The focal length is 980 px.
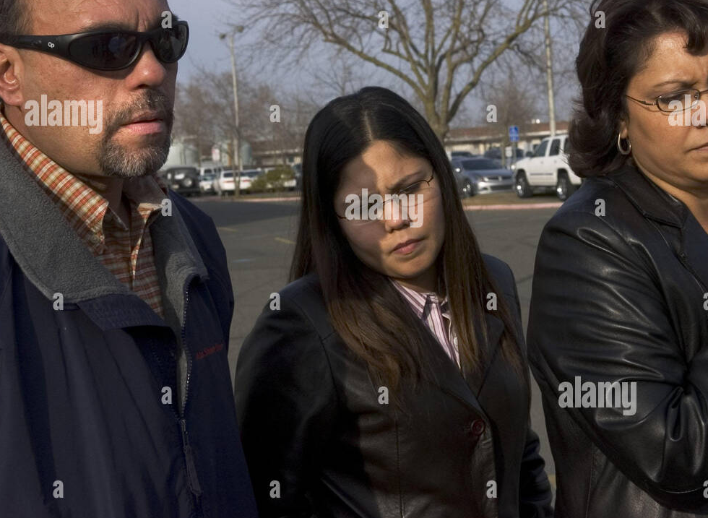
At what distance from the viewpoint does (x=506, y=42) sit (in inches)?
1008

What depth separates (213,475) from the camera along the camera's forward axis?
190 centimetres

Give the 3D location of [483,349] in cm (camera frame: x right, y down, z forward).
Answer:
(34, 23, 254)

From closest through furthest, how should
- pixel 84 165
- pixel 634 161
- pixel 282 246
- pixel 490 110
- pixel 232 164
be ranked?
pixel 84 165 < pixel 634 161 < pixel 490 110 < pixel 282 246 < pixel 232 164

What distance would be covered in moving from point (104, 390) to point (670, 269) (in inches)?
45.7

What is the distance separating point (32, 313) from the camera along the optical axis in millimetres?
1710

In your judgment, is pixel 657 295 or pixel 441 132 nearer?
pixel 657 295

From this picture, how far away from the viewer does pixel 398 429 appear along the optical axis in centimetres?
234

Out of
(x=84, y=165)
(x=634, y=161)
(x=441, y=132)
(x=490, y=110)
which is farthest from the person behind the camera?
(x=441, y=132)

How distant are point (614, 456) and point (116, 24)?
1.30 meters

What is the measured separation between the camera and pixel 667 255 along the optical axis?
6.75 feet

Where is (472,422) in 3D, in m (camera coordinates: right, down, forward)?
(0.29, 0.40, 2.38)

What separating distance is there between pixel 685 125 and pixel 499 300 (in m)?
0.78

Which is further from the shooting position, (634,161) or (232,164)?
(232,164)

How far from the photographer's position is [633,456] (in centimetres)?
191

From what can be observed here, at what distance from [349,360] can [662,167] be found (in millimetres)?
859

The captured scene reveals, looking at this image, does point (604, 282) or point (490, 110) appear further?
point (490, 110)

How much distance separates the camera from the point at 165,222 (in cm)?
219

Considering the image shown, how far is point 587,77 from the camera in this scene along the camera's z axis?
91.1 inches

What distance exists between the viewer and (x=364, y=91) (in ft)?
8.92

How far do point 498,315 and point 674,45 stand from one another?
35.2 inches

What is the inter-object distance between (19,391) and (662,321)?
1228 mm

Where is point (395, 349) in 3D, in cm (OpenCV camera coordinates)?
(10, 22, 239)
